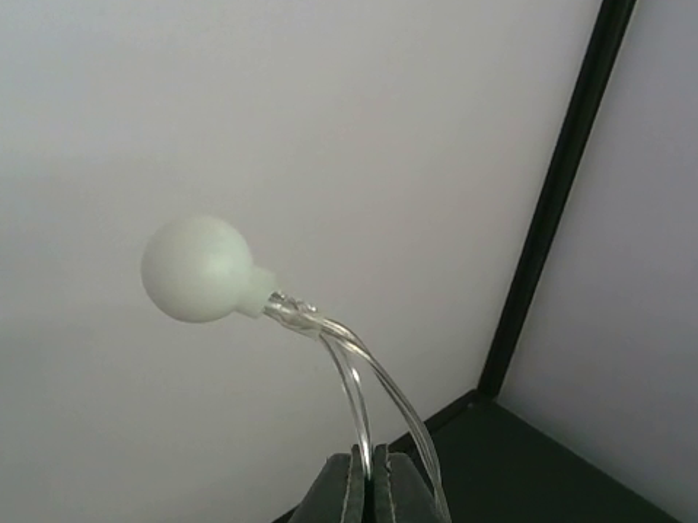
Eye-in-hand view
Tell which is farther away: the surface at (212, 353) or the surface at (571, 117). The surface at (571, 117), by depth.
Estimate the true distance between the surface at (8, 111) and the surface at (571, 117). Estimated: 64.5 centimeters.
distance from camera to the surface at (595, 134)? The surface at (595, 134) sits about 73.4 centimeters away.
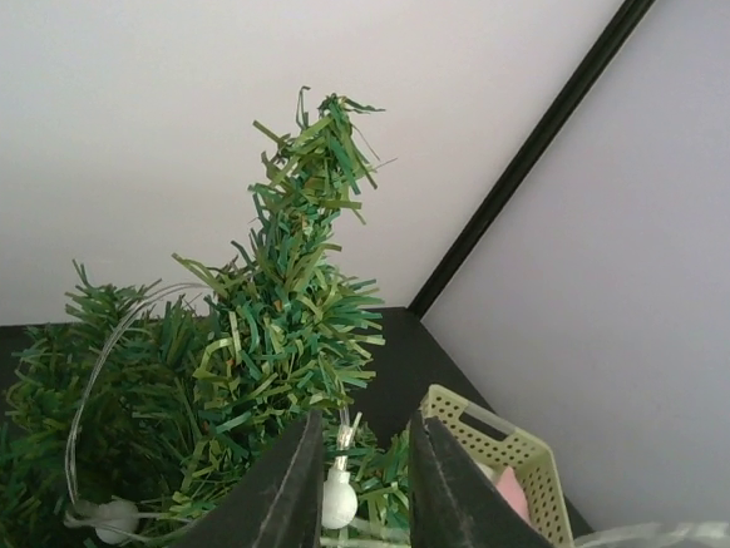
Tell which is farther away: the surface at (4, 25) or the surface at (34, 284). The surface at (34, 284), by depth.
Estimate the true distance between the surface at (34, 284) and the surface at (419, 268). Estimated: 64.8 centimeters.
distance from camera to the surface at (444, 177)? The surface at (444, 177) sits about 81.8 centimeters away.
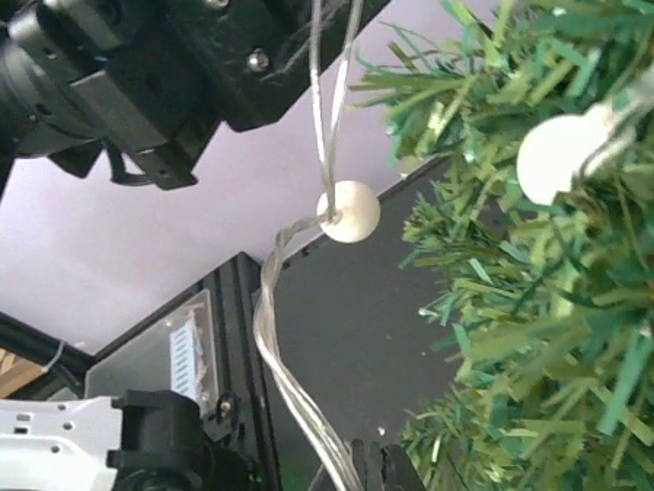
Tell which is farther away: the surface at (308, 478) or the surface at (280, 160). The surface at (280, 160), by depth.
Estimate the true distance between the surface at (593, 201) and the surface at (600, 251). Estimated: 0.6 centimeters.
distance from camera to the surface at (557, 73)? The surface at (557, 73) sits about 9.7 centimeters away.
